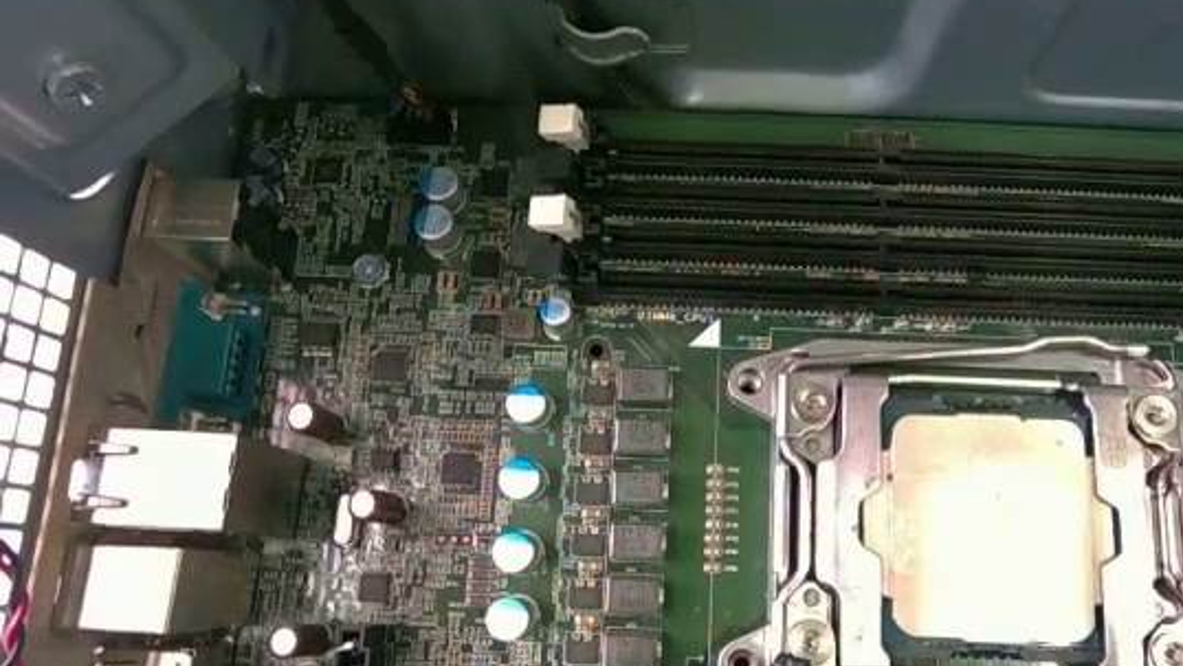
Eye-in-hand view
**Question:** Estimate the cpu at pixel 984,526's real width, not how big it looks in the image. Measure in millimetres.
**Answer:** 45 mm.

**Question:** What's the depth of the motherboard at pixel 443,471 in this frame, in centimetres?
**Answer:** 17.8 cm.

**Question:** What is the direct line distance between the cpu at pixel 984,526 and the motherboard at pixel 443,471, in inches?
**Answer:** 4.3 in.

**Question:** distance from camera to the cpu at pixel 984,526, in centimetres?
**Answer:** 16.9 cm.

